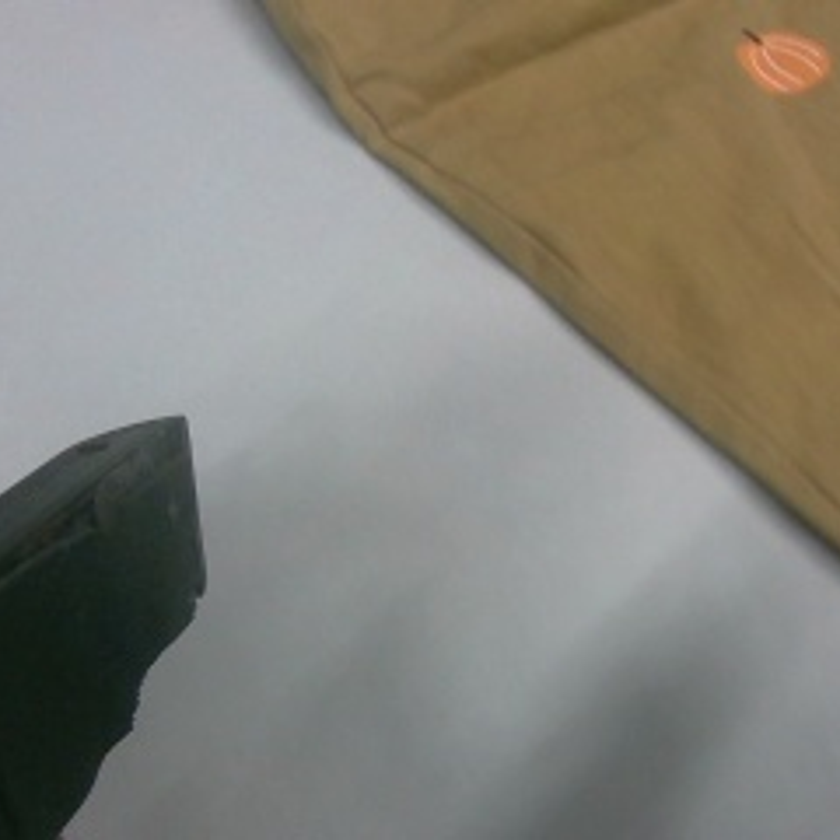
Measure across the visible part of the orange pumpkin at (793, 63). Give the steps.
True size ~ 2.4 cm
Edge pixels: (736, 59), (827, 66)
Apparent size = sqrt((827 - 736)**2 + (66 - 59)**2) = 91 px
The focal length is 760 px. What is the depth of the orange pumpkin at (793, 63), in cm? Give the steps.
Depth = focal length * true size / apparent size = 760 * 2.4 / 91 = 20.0 cm
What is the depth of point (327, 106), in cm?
17.9
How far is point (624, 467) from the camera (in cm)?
14.0
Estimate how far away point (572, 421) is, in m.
0.143
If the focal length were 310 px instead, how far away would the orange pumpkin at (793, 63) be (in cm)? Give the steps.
Depth = focal length * true size / apparent size = 310 * 2.4 / 91 = 8.2 cm
